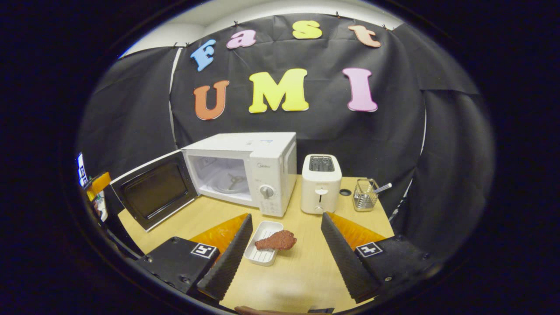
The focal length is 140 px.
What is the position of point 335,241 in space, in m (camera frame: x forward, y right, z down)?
(0.091, 0.045, 0.076)

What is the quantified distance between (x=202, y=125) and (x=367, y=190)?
1.04 metres

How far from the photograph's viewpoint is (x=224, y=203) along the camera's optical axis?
50.4 cm

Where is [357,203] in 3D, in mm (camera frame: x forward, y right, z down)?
(417, 267, 169)

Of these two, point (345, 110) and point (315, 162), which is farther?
point (345, 110)

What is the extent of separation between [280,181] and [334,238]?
278 mm

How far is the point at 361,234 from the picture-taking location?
0.09 m

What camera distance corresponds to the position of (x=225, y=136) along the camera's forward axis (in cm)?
64.8

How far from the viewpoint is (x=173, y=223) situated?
1.171 ft

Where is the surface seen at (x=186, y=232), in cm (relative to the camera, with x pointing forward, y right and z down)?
(33.1, -31.9, 27.5)

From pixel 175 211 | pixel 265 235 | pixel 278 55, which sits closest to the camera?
pixel 265 235

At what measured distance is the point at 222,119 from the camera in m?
0.84

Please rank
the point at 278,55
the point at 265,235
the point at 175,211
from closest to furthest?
the point at 265,235, the point at 175,211, the point at 278,55

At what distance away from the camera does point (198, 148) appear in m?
0.46

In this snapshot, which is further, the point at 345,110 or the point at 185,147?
the point at 345,110

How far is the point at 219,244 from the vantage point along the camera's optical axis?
0.08 meters

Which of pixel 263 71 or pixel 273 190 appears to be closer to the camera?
pixel 273 190

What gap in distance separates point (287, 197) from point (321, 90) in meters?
0.61

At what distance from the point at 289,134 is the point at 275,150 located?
22.0 centimetres

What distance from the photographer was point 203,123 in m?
0.84

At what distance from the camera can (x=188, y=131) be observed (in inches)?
33.43

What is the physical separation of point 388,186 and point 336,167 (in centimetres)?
19.2

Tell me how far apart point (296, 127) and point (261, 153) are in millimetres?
448
